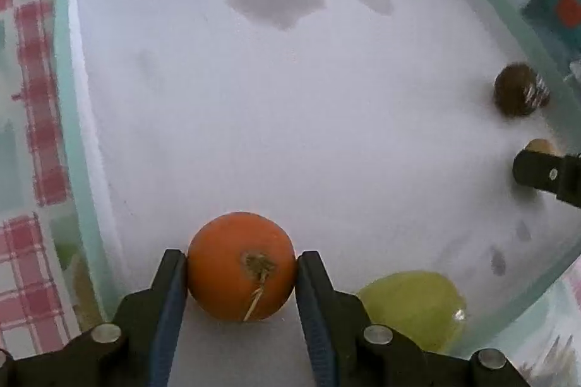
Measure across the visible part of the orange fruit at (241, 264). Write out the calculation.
Physical span ≈ 3.3 cm
Edges: (240, 321), (243, 213)
Span in the image = √((243 - 240)² + (321 - 213)²) = 108 px
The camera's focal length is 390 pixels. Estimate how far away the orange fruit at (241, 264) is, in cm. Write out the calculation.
Distance from the camera = focal length · physical span / span in the image = 390 · 3.3 / 108 = 11.9 cm
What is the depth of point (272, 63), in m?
0.185
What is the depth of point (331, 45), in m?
0.198
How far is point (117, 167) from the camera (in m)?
0.149
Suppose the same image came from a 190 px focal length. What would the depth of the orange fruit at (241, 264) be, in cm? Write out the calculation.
Distance from the camera = focal length · physical span / span in the image = 190 · 3.3 / 108 = 5.8 cm
